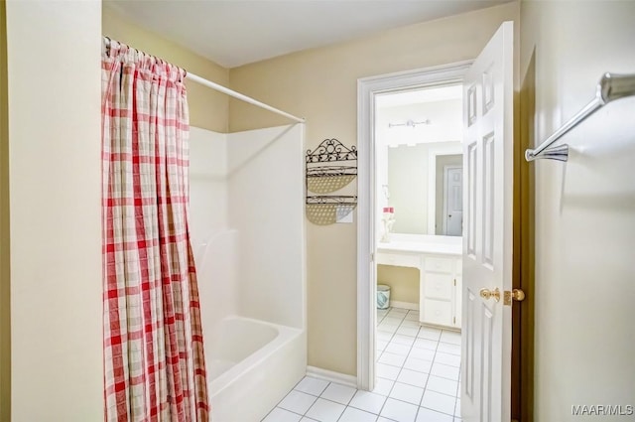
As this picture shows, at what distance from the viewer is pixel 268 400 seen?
6.50ft

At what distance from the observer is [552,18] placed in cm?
117

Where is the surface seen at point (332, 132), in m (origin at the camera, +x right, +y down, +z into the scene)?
(0.11, -0.58, 2.32)

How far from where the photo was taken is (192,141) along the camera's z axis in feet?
7.76

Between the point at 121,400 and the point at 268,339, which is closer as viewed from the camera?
the point at 121,400

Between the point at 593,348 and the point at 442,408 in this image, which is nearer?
the point at 593,348

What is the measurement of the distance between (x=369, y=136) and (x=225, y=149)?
49.5 inches

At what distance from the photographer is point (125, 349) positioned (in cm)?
115

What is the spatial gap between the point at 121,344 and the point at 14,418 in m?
0.60

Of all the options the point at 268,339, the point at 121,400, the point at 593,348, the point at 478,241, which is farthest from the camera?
the point at 268,339

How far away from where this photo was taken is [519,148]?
1728mm

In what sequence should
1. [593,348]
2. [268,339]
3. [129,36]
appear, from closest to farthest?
[593,348], [129,36], [268,339]

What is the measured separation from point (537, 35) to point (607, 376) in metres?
1.38

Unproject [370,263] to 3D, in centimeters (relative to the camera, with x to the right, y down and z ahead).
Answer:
(38, 37, 222)

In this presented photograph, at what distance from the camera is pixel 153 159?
128cm

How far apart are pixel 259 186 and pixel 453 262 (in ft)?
6.81

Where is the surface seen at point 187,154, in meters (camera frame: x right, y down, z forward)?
(-0.61, -0.26, 1.46)

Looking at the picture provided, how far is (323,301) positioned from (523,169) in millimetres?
1567

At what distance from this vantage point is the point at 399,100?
134 inches

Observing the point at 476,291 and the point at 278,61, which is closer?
the point at 476,291

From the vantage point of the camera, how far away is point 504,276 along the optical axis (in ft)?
4.20

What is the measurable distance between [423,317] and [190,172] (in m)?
2.69

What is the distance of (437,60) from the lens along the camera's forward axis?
6.53 feet
